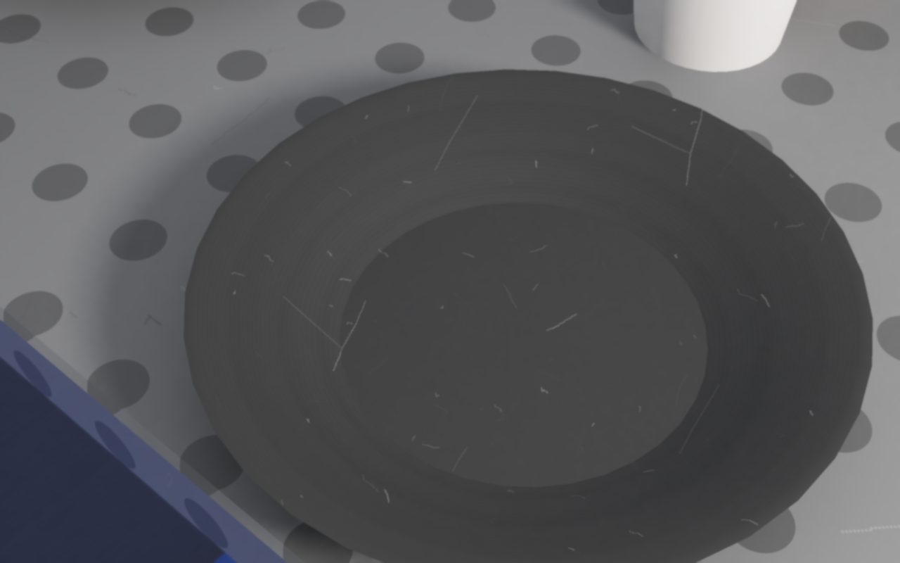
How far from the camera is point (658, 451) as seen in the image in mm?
293

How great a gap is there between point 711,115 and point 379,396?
124mm

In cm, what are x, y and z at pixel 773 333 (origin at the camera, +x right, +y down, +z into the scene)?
(8.0, 1.3, 30.8)

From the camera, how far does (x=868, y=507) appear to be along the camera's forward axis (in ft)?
0.945

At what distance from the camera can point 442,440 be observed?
0.974 feet

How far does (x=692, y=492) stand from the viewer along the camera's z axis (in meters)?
0.276

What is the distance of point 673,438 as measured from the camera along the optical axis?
0.971 feet

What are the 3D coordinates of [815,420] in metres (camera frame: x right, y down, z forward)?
(0.083, 0.031, 0.281)

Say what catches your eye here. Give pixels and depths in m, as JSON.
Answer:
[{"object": "plate", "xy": [528, 324], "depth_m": 0.321}]

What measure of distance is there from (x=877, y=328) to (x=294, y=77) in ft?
0.630

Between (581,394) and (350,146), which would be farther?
(350,146)

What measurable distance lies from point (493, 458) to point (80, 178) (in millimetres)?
157

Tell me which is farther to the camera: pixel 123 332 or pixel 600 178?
pixel 600 178

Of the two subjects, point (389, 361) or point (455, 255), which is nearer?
point (389, 361)

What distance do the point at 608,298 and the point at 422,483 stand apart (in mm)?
76

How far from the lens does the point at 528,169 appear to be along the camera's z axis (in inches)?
13.92

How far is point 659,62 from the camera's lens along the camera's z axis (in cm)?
39.9

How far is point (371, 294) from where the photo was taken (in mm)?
328
